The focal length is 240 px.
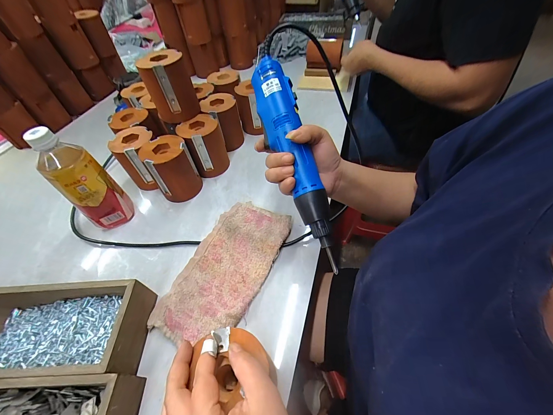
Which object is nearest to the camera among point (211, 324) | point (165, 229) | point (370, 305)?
point (370, 305)

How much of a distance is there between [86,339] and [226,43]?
836 millimetres

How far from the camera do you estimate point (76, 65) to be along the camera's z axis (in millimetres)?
675

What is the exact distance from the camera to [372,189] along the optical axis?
1.044ft

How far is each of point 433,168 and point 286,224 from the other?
0.214 metres

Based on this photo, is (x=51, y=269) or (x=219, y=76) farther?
(x=219, y=76)

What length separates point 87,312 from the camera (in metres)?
0.317

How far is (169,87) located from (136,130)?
0.360 ft

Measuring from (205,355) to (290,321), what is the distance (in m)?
0.148

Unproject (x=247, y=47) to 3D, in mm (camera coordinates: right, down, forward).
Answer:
(-95, -528, 792)

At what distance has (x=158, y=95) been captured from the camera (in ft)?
1.398

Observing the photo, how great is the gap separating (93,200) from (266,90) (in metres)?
0.324

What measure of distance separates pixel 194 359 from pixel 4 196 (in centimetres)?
60.3

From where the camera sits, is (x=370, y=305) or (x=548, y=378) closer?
(x=548, y=378)

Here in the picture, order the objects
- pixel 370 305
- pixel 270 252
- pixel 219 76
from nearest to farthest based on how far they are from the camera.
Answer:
pixel 370 305 < pixel 270 252 < pixel 219 76

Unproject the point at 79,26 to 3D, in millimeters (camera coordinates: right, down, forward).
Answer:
(-527, -484, 641)

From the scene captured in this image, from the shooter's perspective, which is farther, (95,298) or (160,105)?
(160,105)

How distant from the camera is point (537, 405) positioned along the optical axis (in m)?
0.117

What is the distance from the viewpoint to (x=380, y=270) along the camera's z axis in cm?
25.3

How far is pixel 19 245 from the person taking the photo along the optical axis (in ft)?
1.428

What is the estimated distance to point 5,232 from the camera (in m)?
0.453

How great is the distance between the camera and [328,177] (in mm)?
297

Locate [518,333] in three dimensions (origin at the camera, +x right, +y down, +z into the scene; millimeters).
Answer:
(128, 67, 127)
